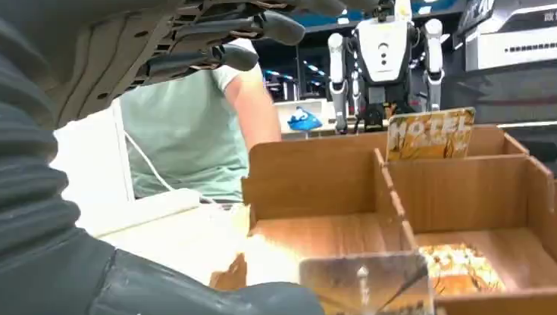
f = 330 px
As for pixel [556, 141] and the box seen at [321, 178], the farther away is pixel [556, 141].
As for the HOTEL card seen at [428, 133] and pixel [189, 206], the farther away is pixel [189, 206].
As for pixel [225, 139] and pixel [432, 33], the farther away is pixel [432, 33].
